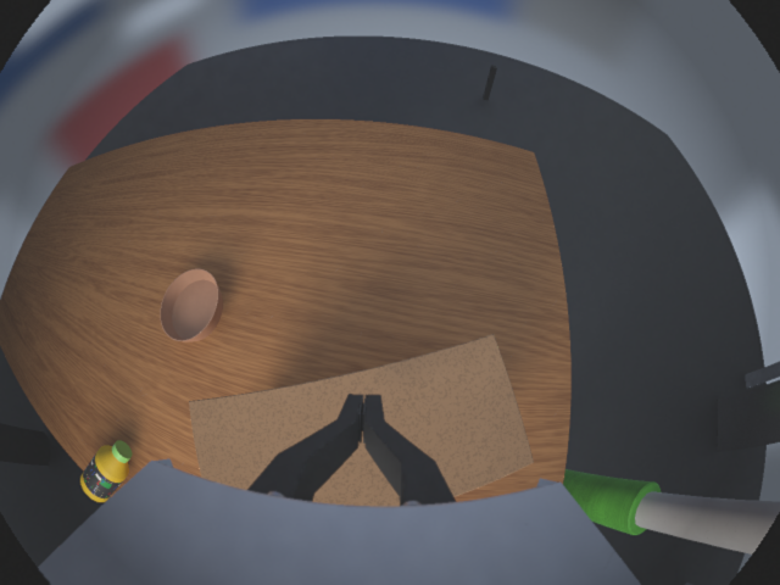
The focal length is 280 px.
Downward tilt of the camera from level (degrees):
66
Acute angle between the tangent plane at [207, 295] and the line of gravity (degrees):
90
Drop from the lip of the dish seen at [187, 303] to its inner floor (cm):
2.1
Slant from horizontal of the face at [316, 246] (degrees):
0
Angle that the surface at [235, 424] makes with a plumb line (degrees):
90
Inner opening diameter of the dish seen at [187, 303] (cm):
10.3
